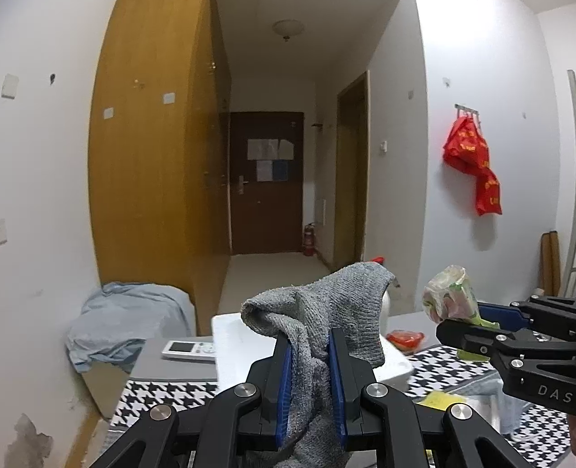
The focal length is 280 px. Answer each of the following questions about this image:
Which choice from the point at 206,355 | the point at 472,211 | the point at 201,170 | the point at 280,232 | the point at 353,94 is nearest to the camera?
the point at 206,355

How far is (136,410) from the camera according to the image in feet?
1.074

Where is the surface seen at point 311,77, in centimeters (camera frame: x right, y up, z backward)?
(28.4, 226.8, -355.0)

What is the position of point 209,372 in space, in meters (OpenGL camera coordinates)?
(-0.147, -0.244, -0.443)

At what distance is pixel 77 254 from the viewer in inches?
43.89

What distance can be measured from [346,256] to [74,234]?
102.49 inches

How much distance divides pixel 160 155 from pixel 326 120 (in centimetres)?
244.4

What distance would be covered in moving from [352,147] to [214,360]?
2.700 metres

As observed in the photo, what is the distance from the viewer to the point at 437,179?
136.7cm

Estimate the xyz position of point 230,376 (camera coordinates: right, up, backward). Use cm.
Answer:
(-5.3, -12.3, -21.8)

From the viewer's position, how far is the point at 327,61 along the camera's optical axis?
2897mm

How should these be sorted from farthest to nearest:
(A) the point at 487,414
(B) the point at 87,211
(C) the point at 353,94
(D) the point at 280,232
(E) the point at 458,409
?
(D) the point at 280,232
(C) the point at 353,94
(B) the point at 87,211
(A) the point at 487,414
(E) the point at 458,409

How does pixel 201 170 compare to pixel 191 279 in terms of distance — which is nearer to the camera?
pixel 191 279

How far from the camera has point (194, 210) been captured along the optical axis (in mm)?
1578

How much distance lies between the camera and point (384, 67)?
1710mm

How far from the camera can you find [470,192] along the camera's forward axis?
1.408m

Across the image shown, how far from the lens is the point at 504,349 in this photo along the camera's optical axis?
0.362 ft

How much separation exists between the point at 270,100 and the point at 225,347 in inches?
156.04

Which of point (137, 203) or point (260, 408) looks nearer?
point (260, 408)

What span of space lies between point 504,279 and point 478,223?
58.1 cm

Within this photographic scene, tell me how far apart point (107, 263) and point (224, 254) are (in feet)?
5.932

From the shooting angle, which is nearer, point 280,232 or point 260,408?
point 260,408

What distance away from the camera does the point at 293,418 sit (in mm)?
91
